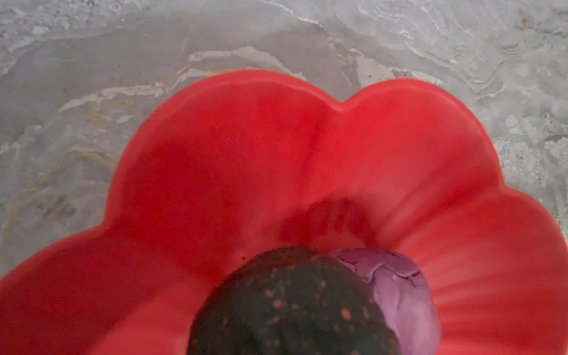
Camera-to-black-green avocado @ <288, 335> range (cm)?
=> 6.6 centimeters.
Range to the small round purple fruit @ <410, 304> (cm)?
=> 12.7 centimeters.
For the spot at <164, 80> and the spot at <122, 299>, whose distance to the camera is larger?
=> The spot at <164, 80>.
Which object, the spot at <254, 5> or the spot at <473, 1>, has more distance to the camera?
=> The spot at <473, 1>.
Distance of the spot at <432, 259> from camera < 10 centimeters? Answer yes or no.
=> No.
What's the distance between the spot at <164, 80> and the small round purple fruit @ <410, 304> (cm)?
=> 13.8 centimeters.
